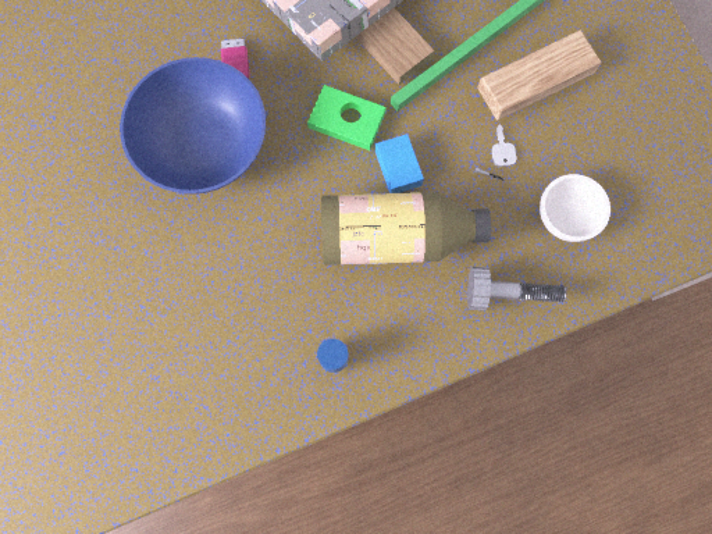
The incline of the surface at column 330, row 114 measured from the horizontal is 0°.
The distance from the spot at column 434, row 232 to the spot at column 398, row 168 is 3.3 inches.
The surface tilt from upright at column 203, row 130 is 90°.
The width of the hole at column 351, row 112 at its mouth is 0.8 inches.
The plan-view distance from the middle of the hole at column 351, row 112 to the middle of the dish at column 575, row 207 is 8.8 inches.
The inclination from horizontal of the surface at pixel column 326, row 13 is 8°.
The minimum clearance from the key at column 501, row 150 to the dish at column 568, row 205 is 1.6 inches.
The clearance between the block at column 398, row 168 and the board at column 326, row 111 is 0.2 inches.
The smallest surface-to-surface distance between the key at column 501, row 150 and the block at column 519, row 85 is 0.2 inches.
